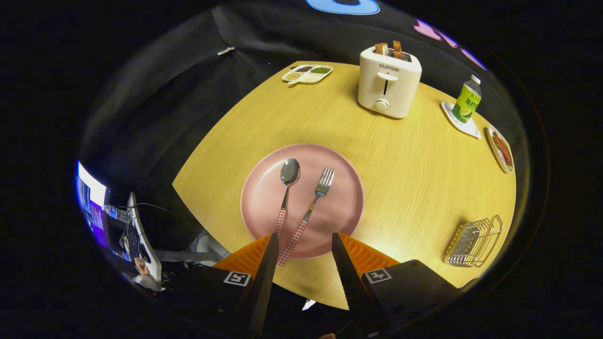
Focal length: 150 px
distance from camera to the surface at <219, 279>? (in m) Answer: 0.057 m
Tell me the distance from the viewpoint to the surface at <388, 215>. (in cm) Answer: 22.0 cm
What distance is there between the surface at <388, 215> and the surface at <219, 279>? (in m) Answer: 0.247 m
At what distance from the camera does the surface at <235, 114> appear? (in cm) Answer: 43.3 cm
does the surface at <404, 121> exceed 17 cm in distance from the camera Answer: yes
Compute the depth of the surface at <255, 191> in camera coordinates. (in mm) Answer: 279 mm
